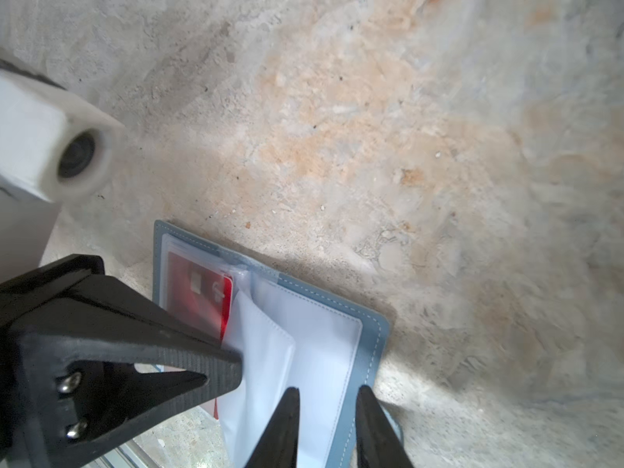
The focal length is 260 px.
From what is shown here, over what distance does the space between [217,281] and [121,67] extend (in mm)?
151

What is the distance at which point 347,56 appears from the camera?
4.60 inches

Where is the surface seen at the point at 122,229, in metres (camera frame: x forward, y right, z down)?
(0.206, -0.142, -0.002)

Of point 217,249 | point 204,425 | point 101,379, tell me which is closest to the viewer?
point 101,379

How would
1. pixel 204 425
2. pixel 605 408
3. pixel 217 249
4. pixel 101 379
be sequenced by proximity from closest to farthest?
pixel 605 408
pixel 101 379
pixel 217 249
pixel 204 425

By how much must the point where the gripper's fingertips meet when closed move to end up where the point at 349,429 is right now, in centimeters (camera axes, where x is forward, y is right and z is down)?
(3.4, 1.6, 3.5)

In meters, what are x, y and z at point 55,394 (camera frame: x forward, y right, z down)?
(0.099, -0.096, 0.056)

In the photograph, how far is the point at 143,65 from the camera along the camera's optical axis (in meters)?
0.18

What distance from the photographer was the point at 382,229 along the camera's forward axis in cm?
11.4

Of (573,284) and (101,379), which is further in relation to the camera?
(101,379)

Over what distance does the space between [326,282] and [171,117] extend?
0.14m

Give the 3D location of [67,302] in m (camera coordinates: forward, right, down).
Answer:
(0.107, -0.097, 0.026)

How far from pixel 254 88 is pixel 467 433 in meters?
0.18

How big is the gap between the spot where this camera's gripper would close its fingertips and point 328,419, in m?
0.05

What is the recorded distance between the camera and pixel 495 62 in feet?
0.30

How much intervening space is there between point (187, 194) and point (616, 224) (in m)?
0.20

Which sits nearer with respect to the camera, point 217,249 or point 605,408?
point 605,408

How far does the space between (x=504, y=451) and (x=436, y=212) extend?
0.308ft

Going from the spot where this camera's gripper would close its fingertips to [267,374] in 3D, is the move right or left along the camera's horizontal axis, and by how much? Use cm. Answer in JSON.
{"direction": "left", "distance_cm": 2.4}

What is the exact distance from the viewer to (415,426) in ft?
0.37

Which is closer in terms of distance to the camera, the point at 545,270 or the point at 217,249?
the point at 545,270

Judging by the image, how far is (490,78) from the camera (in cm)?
9.3

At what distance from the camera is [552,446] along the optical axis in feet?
0.29

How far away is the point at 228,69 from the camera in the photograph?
0.15 m

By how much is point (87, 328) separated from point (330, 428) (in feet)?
0.38

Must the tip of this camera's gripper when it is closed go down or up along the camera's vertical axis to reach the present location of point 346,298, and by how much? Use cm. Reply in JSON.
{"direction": "up", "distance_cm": 2.7}

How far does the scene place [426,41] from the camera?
4.03 inches
